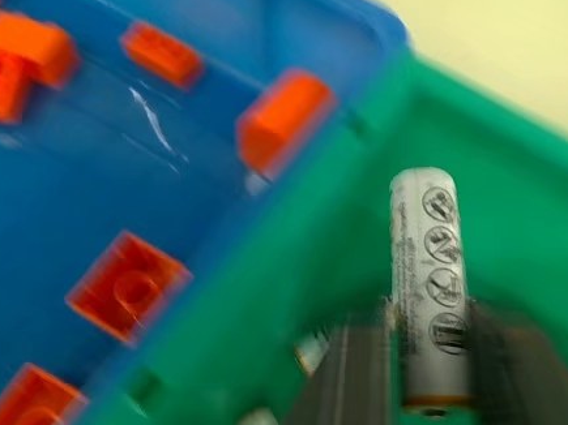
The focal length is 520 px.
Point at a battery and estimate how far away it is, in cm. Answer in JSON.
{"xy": [427, 253], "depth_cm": 10.5}
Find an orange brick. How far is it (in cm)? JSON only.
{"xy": [154, 50], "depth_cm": 22.1}
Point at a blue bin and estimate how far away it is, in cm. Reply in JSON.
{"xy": [114, 154], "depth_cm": 21.8}
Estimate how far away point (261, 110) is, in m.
0.190
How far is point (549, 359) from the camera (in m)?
0.072
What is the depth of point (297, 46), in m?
0.195
